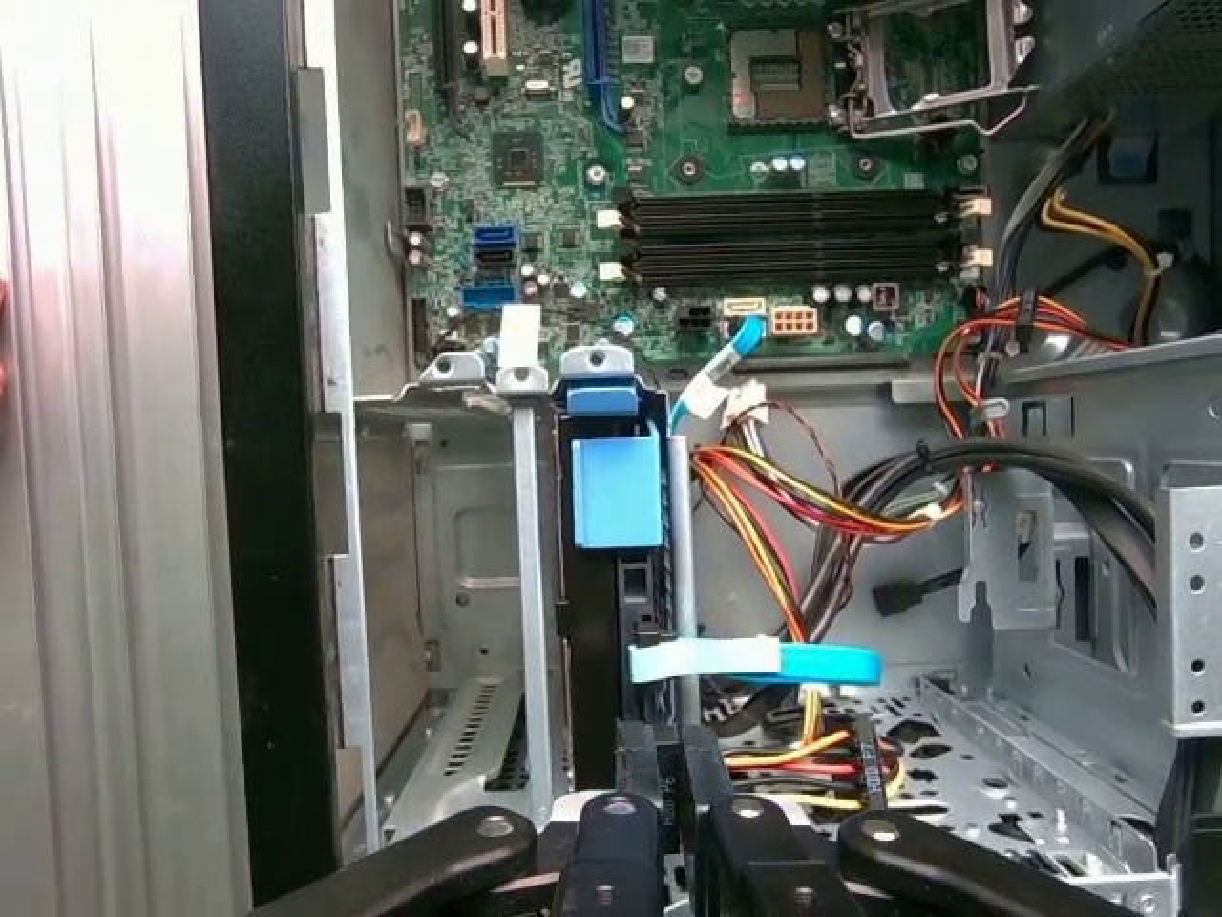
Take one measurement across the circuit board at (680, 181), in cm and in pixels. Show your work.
Physical size ≈ 24.0 cm
Endpoints: (405, 181), (978, 181)
Size in the image = 978 − 405 = 573 px
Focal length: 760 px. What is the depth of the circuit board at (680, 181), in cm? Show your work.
Depth = focal length × physical size ÷ size in the image = 760 × 24.0 ÷ 573 = 31.8 cm
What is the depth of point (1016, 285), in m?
0.327
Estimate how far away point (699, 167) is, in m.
0.313
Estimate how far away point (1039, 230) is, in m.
0.324
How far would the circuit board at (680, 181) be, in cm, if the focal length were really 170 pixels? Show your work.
Depth = focal length × physical size ÷ size in the image = 170 × 24.0 ÷ 573 = 7.1 cm
